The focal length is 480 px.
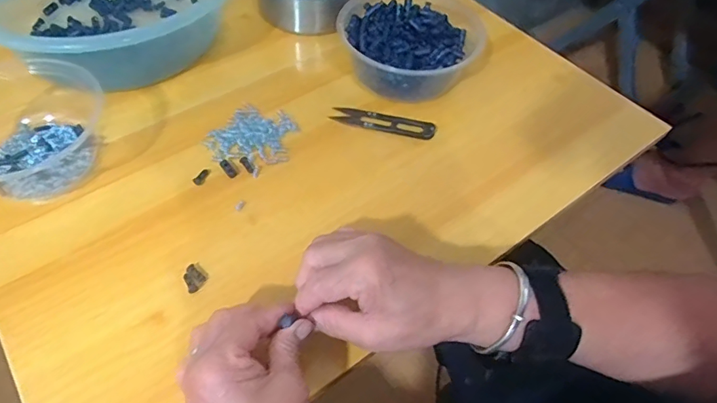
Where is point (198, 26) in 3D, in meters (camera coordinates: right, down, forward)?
(-0.166, -0.181, 0.484)

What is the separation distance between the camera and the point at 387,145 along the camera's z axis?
442 millimetres

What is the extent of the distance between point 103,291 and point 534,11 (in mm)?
1062

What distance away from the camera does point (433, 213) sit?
0.41 m

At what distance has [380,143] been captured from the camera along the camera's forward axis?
1.453 feet

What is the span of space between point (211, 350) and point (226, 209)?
0.523 ft

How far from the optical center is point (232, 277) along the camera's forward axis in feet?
1.17

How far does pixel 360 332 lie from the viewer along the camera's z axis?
29.2cm

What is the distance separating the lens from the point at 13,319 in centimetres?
32.1

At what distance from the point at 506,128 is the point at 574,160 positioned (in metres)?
0.07

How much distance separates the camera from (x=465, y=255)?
0.39 meters

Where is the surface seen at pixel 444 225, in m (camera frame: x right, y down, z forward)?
(0.069, 0.019, 0.400)

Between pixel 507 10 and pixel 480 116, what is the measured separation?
0.76 meters

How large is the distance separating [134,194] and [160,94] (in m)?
0.12

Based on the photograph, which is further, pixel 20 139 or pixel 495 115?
pixel 495 115

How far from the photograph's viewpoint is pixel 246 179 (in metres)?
0.41

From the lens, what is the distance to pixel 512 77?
1.668ft

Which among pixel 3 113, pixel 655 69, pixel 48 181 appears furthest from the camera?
pixel 655 69

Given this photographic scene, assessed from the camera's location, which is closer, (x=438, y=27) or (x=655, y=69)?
(x=438, y=27)

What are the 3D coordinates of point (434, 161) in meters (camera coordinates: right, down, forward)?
(0.068, -0.036, 0.441)

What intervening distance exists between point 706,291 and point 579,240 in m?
0.66

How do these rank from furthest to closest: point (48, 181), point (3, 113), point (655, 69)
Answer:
point (655, 69) > point (3, 113) > point (48, 181)

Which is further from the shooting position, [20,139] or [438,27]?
[438,27]
